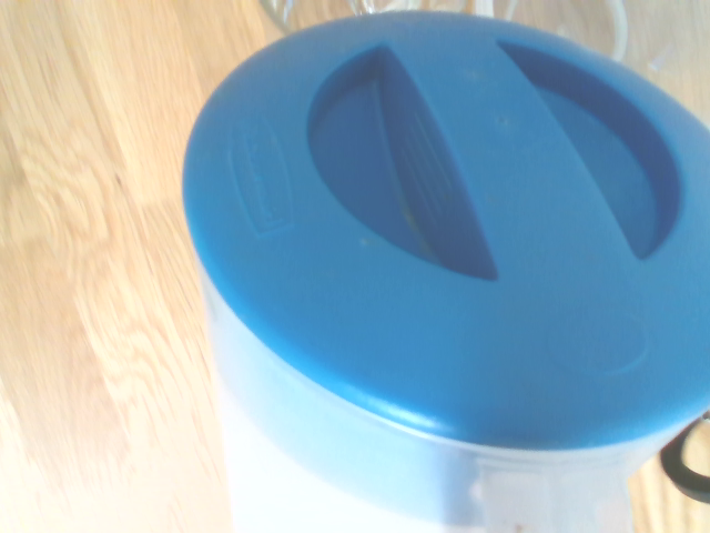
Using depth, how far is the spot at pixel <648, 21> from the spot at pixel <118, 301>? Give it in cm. I get 36.4 centimeters.
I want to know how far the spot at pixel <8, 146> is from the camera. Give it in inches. It's 14.9 inches away.
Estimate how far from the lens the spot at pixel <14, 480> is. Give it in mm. 410 millimeters or so.
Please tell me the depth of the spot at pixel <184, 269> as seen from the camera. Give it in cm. Roughly 40.2 centimeters from the viewpoint.
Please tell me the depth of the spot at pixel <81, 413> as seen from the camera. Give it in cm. About 40.9 centimeters from the camera.
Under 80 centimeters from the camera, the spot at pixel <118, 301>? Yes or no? yes
